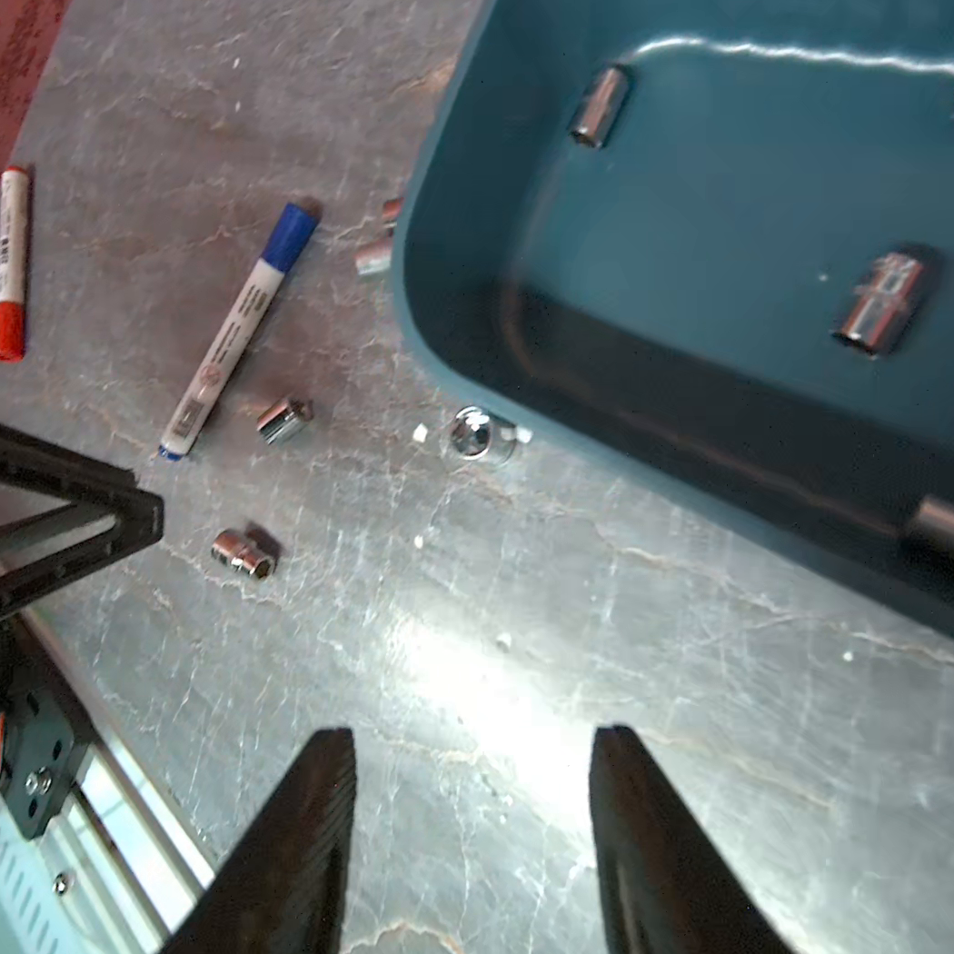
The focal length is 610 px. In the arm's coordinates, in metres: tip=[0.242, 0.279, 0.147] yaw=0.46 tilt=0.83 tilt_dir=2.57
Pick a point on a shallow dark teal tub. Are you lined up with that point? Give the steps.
Shallow dark teal tub: pixel (621, 289)
Where the gripper would land if it went straight down: (660, 659)
Error right in the image ~ -0.004 m
Error up in the image ~ 0.125 m
Image right, in the arm's axes = (cos(yaw), sin(yaw)) = (cos(0.46), sin(0.46)) = (0.896, 0.444)
Image up, in the arm's axes = (-sin(yaw), cos(yaw)) = (-0.444, 0.896)
Move = error right * image right + error up * image up = -0.004 * (0.896, 0.444) + 0.125 * (-0.444, 0.896) = (-0.059, 0.110) m
Target = tip + move = (0.242, 0.279) + (-0.059, 0.110) = (0.183, 0.389) m
Length of the move = sqrt((-0.059)**2 + 0.110**2) = 0.125 m
Lined up (within 0.02 m)? 0.125 >= 0.02, so no
